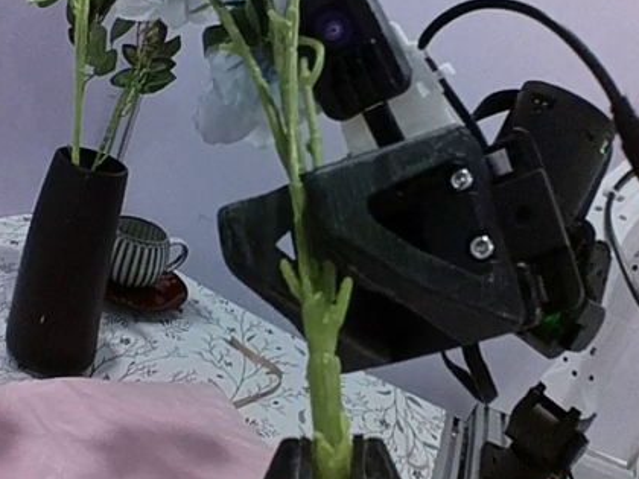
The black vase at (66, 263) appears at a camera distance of 16.5 in.
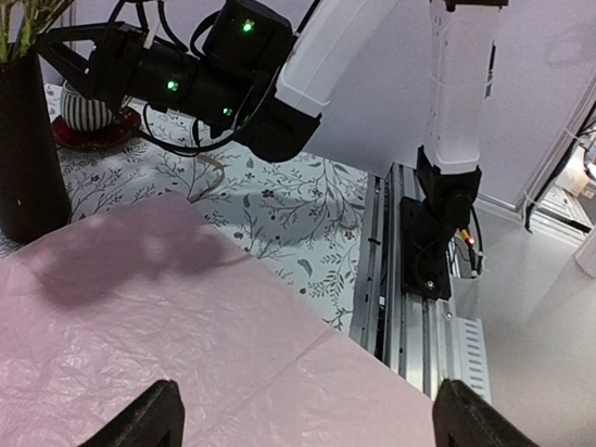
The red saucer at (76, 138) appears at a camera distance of 19.6 in.
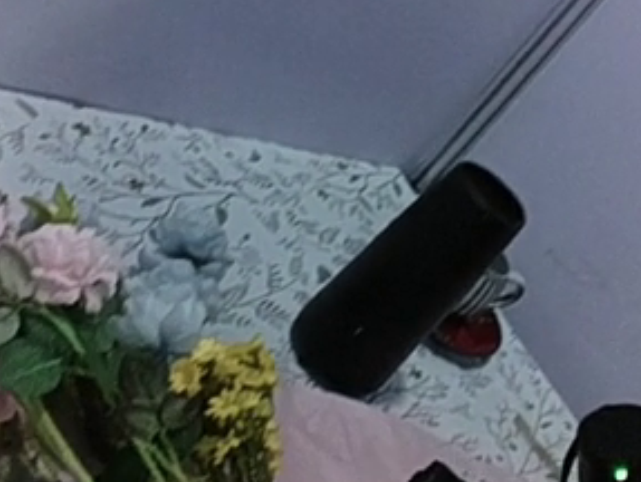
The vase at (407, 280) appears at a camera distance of 22.9 in.
